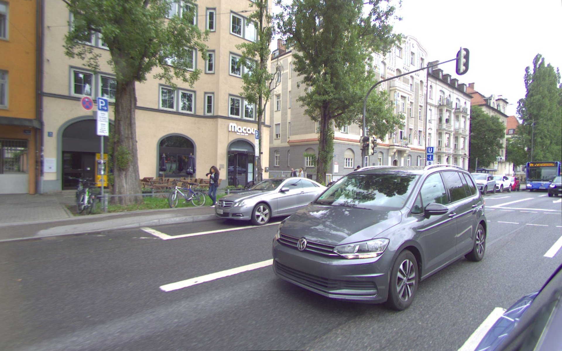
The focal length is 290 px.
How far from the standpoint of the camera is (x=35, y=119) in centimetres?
1522

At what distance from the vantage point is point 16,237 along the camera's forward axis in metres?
6.56

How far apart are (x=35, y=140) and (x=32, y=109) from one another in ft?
5.03

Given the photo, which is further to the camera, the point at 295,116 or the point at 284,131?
the point at 284,131

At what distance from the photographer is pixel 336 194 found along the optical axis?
4.89 m

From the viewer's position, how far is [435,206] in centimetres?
362

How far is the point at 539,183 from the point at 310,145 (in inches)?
902

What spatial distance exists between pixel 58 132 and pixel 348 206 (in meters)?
17.6

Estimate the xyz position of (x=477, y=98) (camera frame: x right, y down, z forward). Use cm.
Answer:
(4645, -1647, 6724)

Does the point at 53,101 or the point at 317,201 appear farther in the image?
the point at 53,101

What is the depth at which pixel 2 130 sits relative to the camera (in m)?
14.4

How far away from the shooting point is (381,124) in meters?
15.7

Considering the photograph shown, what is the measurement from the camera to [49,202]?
1243cm

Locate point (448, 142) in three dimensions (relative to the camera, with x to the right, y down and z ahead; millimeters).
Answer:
(30244, -5094, 51350)

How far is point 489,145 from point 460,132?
10393mm

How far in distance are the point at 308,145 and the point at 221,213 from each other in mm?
25961

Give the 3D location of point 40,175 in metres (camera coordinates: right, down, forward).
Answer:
(-12.54, 0.17, 15.40)

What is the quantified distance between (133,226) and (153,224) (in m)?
0.55

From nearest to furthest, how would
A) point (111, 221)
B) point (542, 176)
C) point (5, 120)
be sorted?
point (111, 221) → point (5, 120) → point (542, 176)

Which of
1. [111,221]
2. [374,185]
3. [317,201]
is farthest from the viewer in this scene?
[111,221]

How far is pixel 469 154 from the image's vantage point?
54.3 meters

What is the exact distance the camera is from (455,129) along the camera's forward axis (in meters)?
53.1
